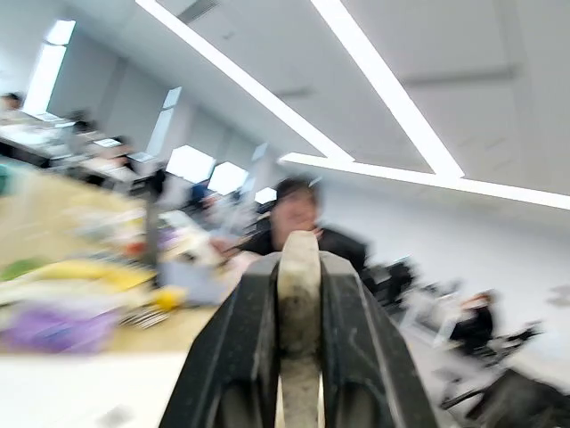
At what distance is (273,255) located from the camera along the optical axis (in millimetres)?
91

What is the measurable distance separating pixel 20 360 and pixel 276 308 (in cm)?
45.3

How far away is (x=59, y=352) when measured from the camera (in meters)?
0.372

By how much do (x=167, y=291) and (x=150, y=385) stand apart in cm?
25.5

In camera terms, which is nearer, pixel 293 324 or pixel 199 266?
pixel 293 324

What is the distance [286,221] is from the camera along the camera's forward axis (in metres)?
0.995

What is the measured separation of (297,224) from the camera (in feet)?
3.243

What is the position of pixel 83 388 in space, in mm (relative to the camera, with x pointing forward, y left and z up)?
(338, 264, -195)

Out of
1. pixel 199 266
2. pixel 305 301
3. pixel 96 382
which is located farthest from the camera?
pixel 199 266

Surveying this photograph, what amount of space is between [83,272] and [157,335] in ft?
0.573

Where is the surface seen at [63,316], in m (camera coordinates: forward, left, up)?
(0.389, 0.331, -0.120)

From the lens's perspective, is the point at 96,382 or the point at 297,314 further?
the point at 96,382

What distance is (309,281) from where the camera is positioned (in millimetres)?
73

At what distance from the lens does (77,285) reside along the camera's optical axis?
1.459 feet

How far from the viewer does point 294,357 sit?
0.074m

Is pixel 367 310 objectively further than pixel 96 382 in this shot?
No

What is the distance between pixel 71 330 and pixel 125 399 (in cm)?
13.5

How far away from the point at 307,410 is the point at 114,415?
0.366 meters

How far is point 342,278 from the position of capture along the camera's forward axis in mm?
73

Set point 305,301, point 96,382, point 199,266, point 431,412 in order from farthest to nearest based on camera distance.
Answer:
1. point 199,266
2. point 96,382
3. point 305,301
4. point 431,412

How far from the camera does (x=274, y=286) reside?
0.246 ft

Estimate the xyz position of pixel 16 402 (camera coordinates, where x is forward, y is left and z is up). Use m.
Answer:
(0.284, 0.302, -0.184)
